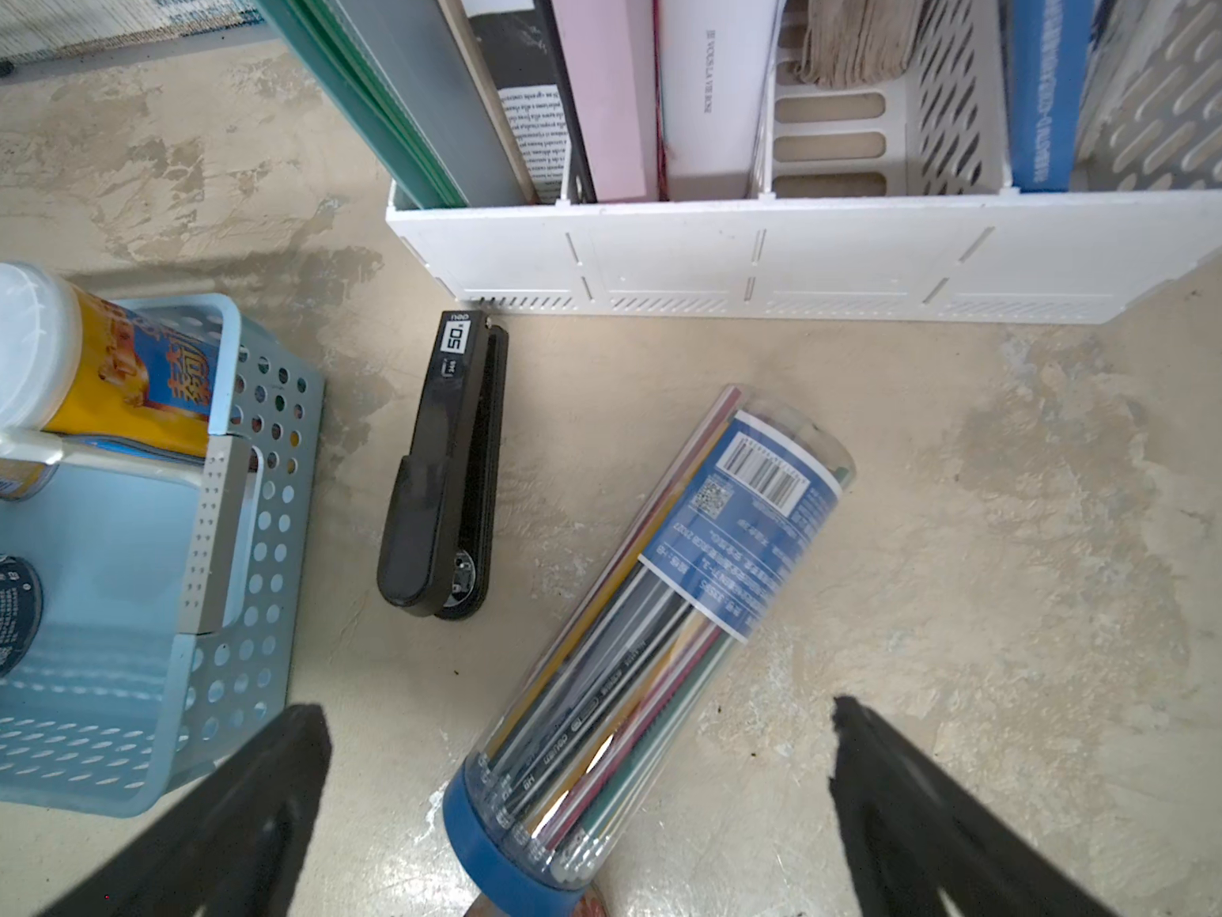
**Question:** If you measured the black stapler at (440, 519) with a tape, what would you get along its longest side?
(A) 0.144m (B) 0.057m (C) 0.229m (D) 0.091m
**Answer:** A

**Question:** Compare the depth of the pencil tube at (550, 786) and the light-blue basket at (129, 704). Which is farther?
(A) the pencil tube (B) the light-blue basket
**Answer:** B

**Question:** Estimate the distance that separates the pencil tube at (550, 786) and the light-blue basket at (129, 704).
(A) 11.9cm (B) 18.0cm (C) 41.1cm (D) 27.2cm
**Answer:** D

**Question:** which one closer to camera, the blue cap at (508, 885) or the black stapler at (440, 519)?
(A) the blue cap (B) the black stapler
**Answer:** A

